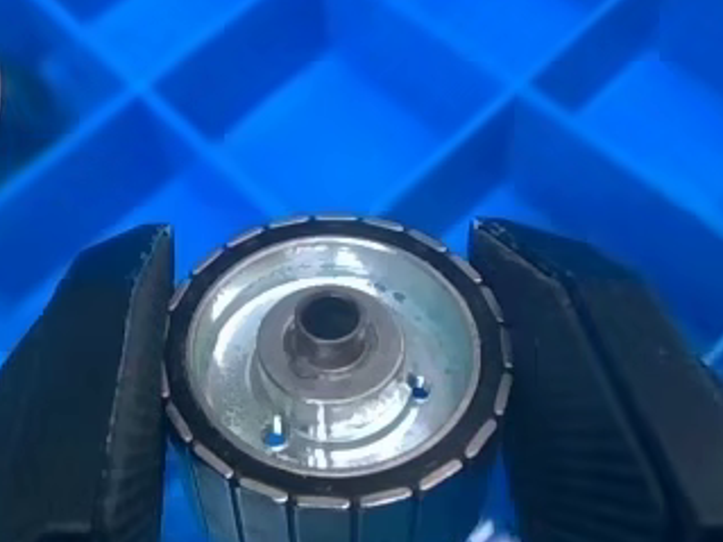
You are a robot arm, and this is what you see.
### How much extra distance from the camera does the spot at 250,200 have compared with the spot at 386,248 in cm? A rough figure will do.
8 centimetres.

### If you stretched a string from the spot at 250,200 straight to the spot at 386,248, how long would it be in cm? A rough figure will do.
9 centimetres.

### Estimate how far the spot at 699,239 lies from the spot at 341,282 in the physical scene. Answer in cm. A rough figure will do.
10 centimetres.

